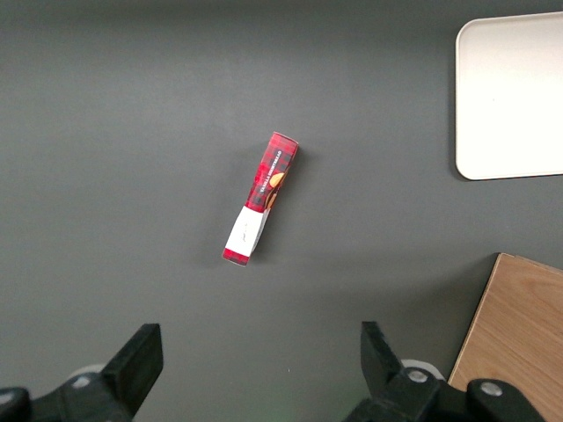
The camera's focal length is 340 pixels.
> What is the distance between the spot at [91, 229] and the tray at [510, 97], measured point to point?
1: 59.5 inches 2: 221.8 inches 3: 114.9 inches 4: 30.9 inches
4
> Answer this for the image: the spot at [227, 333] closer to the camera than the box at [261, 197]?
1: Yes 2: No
2
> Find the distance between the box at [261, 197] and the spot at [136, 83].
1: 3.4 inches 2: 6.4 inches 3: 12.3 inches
3
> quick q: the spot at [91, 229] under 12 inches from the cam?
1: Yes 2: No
2
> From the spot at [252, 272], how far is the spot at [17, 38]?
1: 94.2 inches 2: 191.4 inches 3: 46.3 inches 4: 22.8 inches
4
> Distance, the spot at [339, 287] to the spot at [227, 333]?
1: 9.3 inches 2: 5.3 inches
1
